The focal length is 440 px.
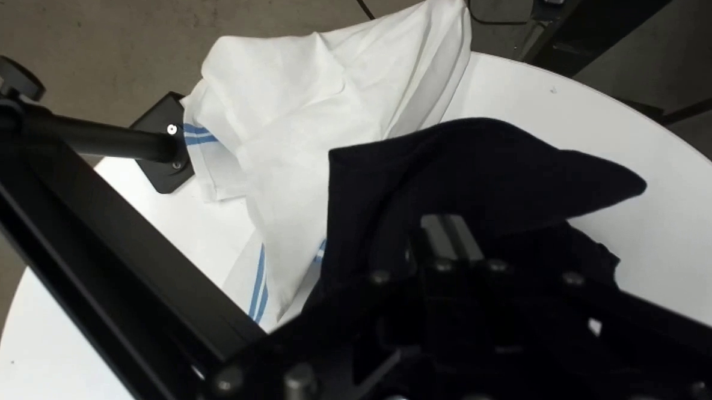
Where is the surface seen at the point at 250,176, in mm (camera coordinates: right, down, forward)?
(-100, -22, 419)

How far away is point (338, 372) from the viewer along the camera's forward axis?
4.11 inches

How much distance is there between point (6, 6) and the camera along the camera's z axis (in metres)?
1.32

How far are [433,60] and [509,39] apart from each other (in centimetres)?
85.2

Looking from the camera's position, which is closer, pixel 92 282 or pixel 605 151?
pixel 92 282

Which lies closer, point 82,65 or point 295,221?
point 295,221

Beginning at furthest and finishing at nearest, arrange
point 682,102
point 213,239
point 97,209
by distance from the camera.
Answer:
point 682,102, point 213,239, point 97,209

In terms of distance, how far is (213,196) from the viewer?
0.48 meters

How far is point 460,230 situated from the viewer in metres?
0.15

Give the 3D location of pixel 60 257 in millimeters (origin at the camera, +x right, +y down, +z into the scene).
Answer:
(-146, 28, 220)

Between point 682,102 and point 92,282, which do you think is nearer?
point 92,282

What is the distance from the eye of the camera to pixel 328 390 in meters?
0.10

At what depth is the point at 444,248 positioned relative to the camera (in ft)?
0.46

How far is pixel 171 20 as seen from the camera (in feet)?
4.09

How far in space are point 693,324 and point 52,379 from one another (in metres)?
0.63

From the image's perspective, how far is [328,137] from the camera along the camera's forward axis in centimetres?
41.8

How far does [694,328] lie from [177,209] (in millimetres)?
490

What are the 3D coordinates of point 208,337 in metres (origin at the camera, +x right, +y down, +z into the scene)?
(-0.078, 0.073, 0.235)

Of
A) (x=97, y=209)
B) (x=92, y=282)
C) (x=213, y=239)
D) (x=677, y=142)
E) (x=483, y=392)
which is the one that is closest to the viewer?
(x=483, y=392)

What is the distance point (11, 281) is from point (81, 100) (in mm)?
596

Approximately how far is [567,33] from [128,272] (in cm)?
67.2

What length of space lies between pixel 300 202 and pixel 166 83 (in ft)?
3.37

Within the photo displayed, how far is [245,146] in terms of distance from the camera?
1.395 ft
